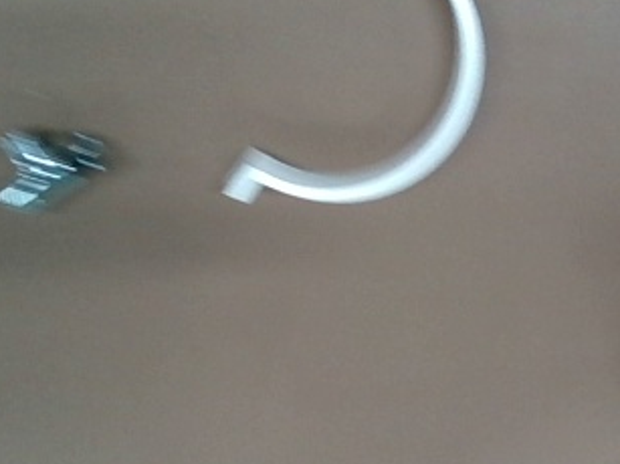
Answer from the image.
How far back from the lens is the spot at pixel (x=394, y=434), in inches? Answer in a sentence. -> The spot at pixel (x=394, y=434) has a depth from the camera of 21.7 inches.
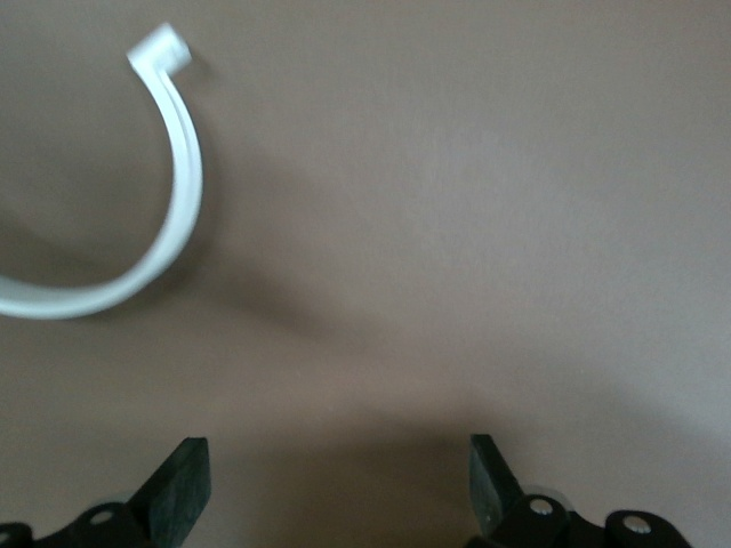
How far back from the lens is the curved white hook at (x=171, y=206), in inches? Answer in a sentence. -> The curved white hook at (x=171, y=206) has a depth from the camera of 9.6 inches.
